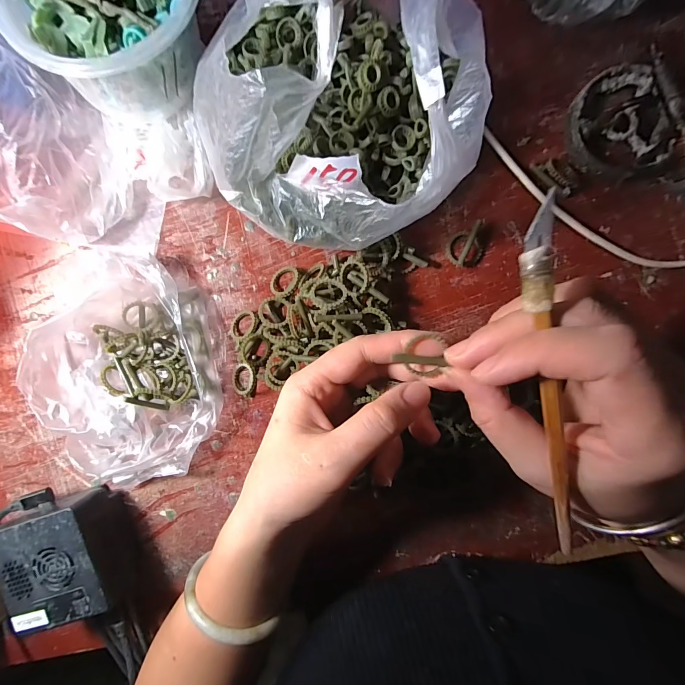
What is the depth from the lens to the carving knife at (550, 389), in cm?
14.5
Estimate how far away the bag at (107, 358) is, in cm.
25.2
